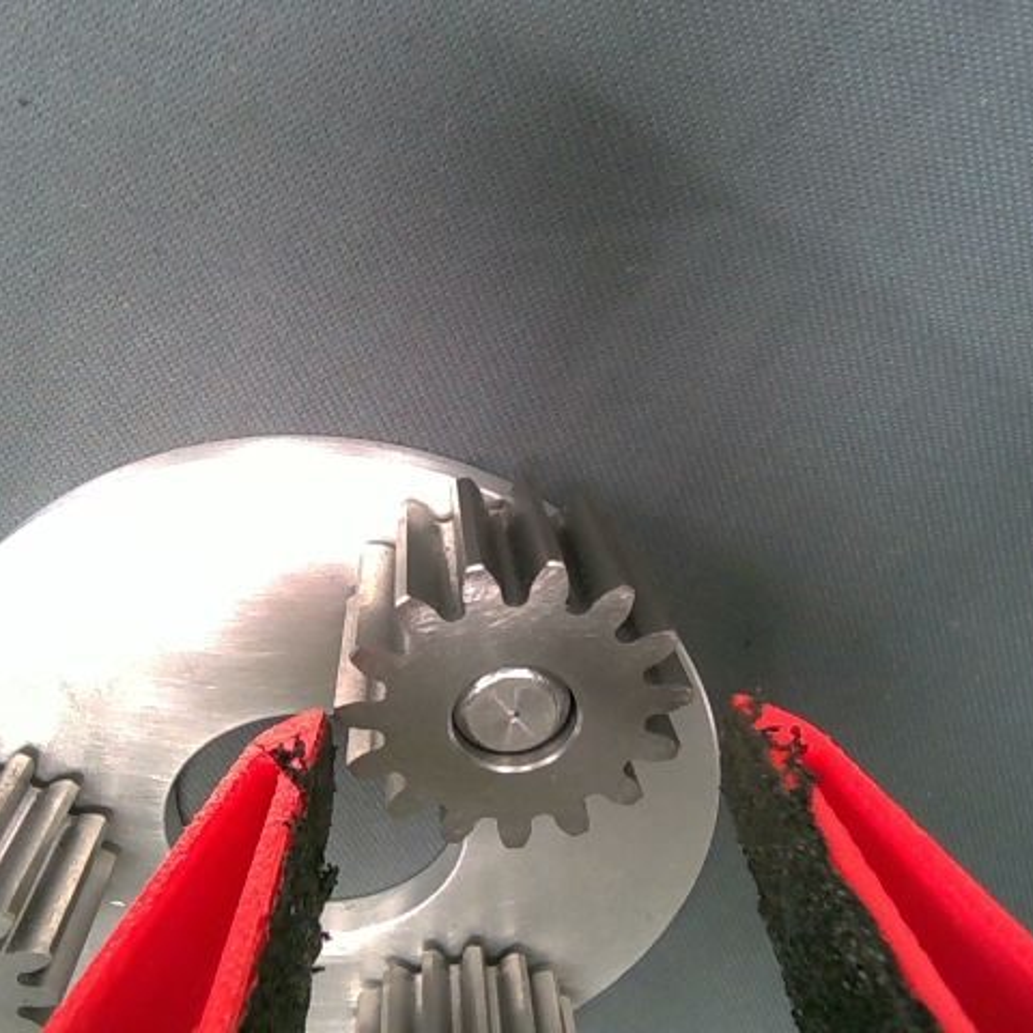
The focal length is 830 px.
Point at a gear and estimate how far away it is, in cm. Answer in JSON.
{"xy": [515, 702], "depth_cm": 9.5}
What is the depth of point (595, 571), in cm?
9.3
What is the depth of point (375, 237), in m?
0.11
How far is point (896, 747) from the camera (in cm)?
14.9
